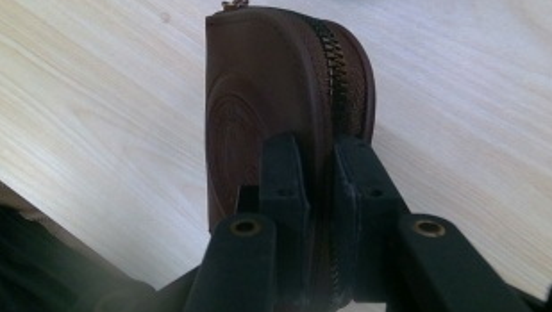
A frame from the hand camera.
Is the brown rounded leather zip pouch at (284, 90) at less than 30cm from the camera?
yes
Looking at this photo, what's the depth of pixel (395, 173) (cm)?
about 21.4cm
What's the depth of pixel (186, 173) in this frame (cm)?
about 23.4cm
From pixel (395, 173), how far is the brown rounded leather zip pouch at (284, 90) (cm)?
about 12.0cm
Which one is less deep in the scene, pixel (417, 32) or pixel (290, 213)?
pixel (290, 213)
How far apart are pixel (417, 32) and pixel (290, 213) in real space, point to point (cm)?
about 16.0cm
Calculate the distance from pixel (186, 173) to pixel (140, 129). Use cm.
about 3.9cm
